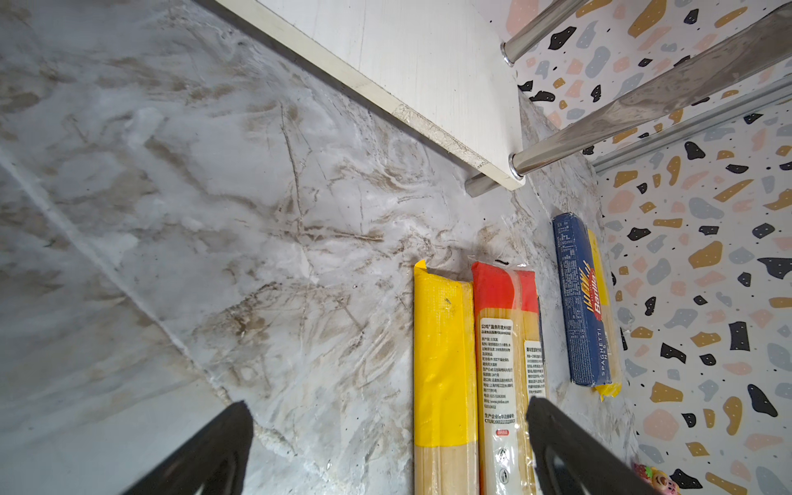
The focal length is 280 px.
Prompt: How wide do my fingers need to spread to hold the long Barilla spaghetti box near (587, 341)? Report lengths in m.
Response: 0.063 m

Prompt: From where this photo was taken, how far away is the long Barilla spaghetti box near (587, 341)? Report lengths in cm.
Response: 44.2 cm

